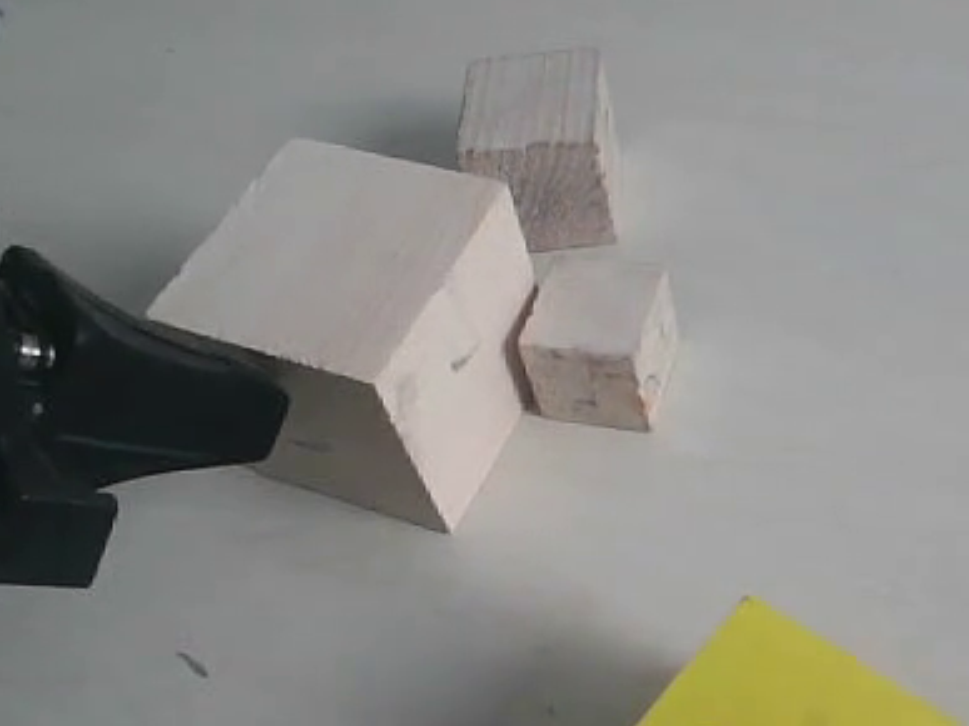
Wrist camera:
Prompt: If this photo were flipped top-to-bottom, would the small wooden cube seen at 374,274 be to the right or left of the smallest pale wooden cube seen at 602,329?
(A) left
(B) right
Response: (A)

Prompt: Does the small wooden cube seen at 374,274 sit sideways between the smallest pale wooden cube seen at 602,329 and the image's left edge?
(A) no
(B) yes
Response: (B)

